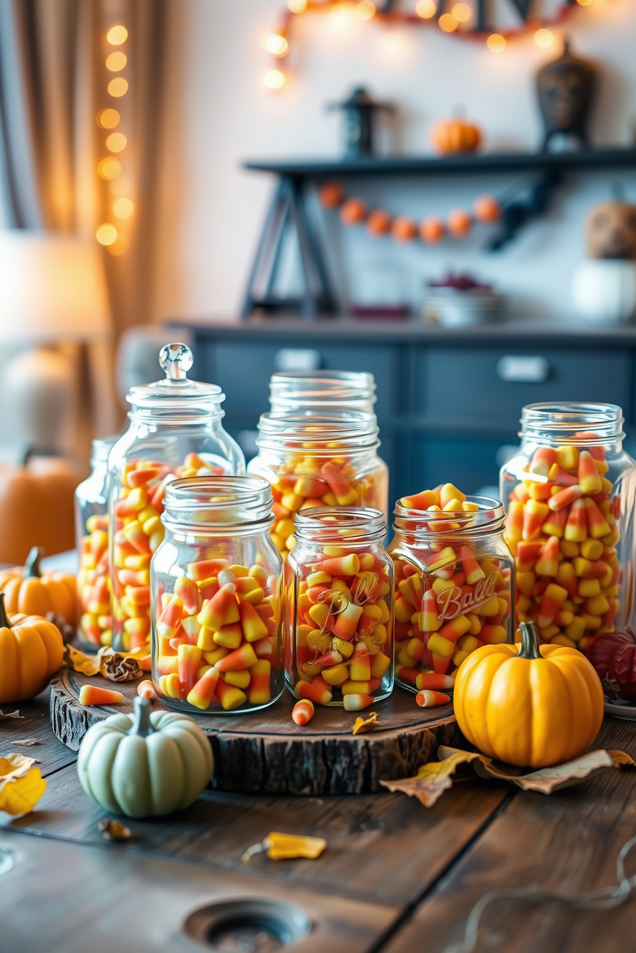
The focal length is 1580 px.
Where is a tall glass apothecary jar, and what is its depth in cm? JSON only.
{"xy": [149, 472], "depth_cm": 127.5}
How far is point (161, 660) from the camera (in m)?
1.153
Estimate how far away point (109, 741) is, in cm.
105.6
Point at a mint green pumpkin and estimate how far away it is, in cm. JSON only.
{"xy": [145, 761], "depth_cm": 104.6}
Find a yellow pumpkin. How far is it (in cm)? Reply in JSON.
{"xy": [527, 700], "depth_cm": 109.7}
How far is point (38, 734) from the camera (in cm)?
119.9
